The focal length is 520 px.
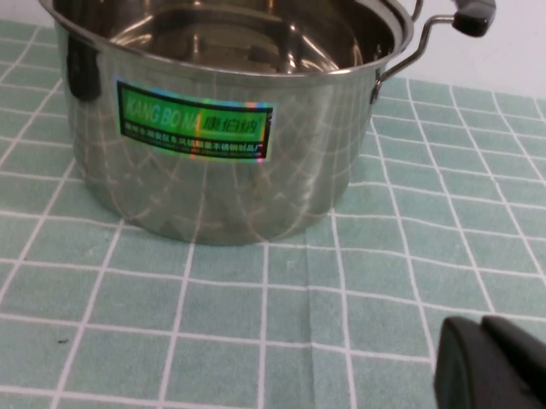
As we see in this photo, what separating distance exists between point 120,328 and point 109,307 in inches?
0.64

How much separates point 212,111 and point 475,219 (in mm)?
239

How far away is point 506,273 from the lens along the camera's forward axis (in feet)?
1.179

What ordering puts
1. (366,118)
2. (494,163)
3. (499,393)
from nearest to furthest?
(499,393) < (366,118) < (494,163)

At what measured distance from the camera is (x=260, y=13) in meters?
0.433

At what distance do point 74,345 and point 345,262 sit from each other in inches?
6.76

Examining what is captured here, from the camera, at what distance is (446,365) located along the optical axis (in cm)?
11.0

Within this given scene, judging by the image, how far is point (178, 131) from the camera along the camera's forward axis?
275 millimetres

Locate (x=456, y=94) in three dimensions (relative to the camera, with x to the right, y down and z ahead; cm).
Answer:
(20.1, -13.2, 56.4)

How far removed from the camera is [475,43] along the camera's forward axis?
54.8 centimetres

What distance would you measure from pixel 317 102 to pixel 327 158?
0.170ft

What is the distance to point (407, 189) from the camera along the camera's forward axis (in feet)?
1.367

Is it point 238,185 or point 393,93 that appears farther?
point 393,93

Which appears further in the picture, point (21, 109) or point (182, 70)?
point (21, 109)

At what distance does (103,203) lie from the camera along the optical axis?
1.122 feet

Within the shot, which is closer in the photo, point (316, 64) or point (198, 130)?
point (198, 130)

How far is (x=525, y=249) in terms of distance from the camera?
1.257 ft

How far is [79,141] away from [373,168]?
0.760 feet

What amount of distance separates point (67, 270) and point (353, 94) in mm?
194

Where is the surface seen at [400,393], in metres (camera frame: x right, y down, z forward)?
(0.068, 0.094, 0.275)

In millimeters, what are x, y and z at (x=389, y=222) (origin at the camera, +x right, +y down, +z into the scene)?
(87, 5, 381)

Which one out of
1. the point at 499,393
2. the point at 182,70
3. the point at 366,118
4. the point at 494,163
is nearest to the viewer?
the point at 499,393

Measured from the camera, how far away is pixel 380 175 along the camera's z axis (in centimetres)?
42.6
